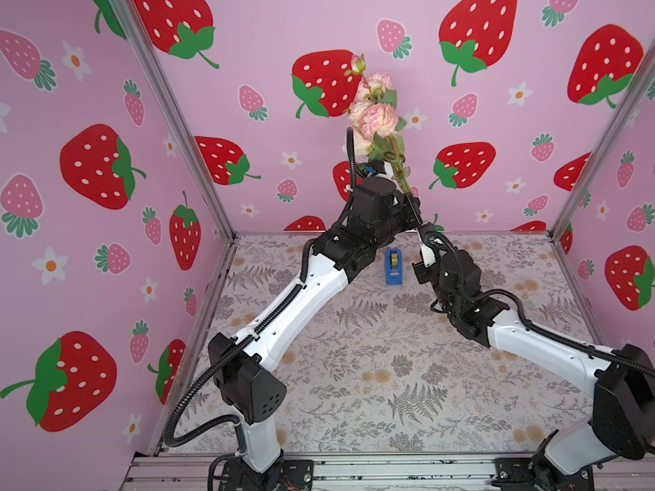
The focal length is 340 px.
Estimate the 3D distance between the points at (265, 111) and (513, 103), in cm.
67.1
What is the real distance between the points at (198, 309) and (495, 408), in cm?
90.4
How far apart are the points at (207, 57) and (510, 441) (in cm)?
115.9
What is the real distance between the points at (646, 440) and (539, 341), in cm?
16.8
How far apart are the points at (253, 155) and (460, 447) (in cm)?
97.3
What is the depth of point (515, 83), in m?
0.89
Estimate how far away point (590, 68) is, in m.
0.87
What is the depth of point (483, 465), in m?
0.78
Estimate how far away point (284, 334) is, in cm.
47.9
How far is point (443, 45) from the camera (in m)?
0.81
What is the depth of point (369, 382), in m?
0.89
